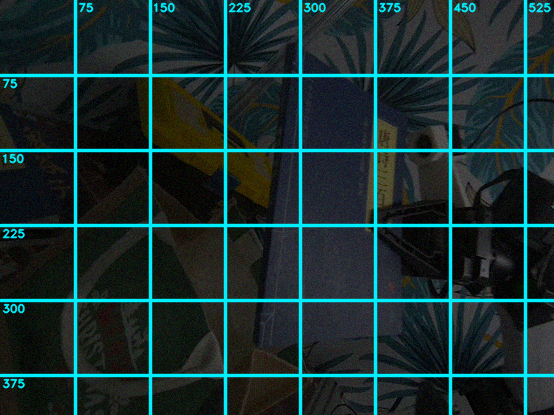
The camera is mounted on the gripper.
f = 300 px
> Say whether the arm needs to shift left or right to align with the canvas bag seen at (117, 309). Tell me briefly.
Should be left.
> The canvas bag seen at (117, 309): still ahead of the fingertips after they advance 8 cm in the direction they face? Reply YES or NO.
YES
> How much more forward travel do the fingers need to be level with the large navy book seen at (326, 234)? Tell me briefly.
That'd be 13.0 cm.
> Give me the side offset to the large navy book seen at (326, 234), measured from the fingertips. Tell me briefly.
My estimate is 0.3 cm to the right.
